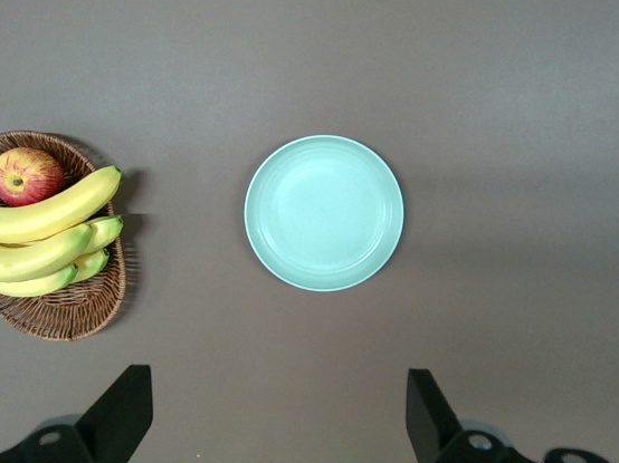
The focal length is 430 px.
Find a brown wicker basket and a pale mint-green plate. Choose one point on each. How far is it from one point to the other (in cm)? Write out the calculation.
Brown wicker basket: pixel (72, 314), depth ~ 59.3 cm
Pale mint-green plate: pixel (324, 200), depth ~ 55.8 cm
Gap across the image ~ 37.9 cm
Depth gap = 59.3 - 55.8 = 3.5 cm
Total distance = sqrt(gap across the image**2 + depth gap**2) = sqrt(37.9**2 + 3.5**2) = 38.1 cm
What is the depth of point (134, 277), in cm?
59.4
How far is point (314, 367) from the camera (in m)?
0.614
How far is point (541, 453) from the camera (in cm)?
62.9
